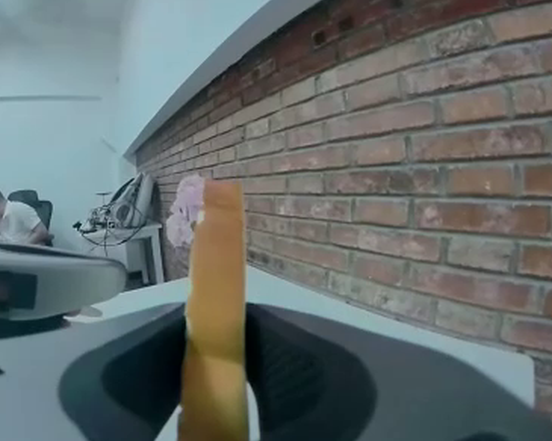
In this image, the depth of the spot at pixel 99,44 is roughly 161 cm.
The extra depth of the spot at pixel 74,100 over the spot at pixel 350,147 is 110 cm.
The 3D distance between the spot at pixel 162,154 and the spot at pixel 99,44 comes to 190 cm.
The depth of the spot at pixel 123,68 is 160 cm.
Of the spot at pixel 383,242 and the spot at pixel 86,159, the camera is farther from the spot at pixel 86,159.
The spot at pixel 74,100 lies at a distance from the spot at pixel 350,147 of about 266 cm.
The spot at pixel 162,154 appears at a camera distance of 137 cm.
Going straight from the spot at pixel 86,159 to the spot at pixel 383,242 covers 256 cm.
